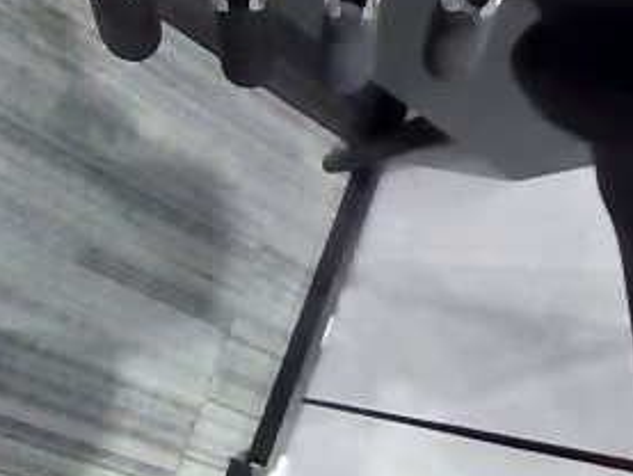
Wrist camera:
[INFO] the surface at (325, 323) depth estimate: 755 millimetres
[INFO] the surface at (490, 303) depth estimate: 609 millimetres
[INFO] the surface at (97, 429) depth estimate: 648 millimetres
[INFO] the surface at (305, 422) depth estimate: 767 millimetres
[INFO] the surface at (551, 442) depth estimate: 486 millimetres
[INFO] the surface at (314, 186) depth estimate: 758 millimetres
